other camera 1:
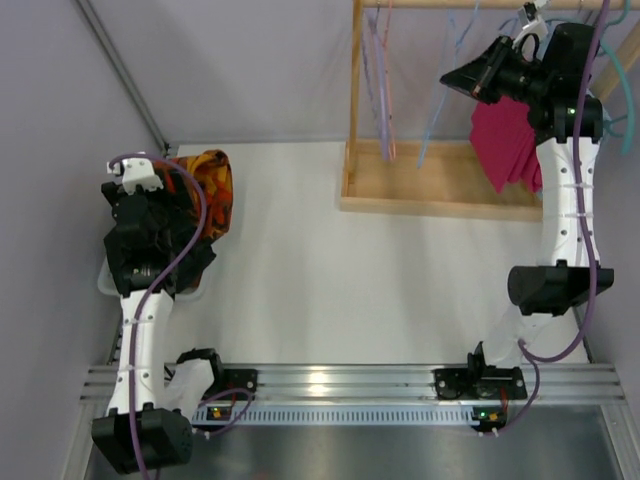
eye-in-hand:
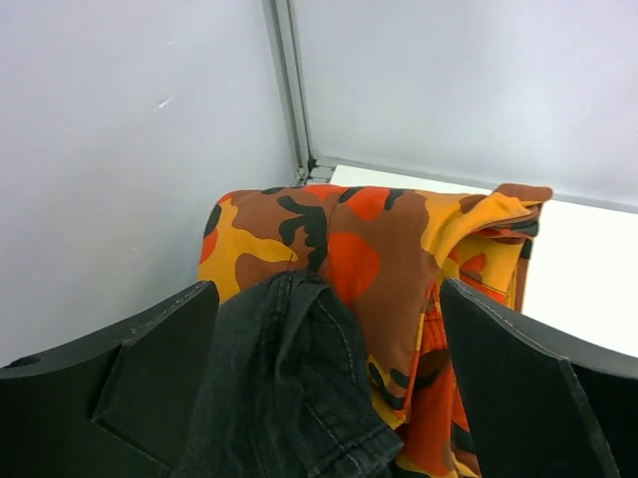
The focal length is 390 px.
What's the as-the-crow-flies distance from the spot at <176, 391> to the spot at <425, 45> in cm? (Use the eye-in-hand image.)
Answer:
50.6
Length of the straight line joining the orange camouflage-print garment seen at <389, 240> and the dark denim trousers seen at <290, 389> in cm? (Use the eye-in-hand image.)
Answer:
11.7
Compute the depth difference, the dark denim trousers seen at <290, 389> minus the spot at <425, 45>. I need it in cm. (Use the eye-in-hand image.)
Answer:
-24.2
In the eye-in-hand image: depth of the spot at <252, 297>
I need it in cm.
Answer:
27.9
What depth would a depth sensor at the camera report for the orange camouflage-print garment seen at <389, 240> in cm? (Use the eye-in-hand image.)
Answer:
26.5
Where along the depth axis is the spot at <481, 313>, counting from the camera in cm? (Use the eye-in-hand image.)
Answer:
10.8
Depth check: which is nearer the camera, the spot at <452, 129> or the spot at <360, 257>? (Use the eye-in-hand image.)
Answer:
spot at <360, 257>
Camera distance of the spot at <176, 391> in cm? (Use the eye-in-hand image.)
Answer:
11.1
